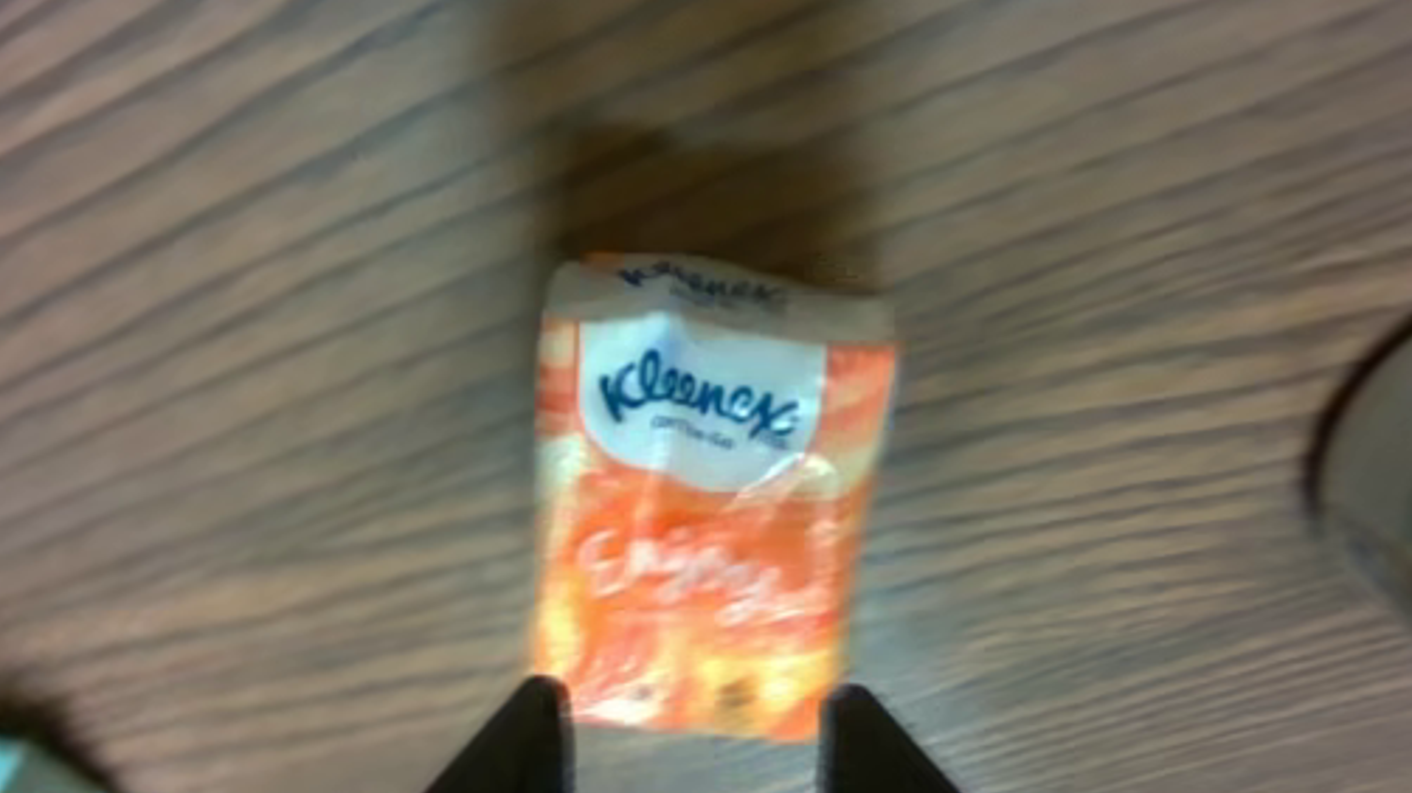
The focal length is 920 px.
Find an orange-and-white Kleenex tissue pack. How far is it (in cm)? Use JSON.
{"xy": [718, 369], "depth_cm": 11.4}
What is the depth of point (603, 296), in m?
0.116
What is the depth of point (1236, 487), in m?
0.170
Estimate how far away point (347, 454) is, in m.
0.162
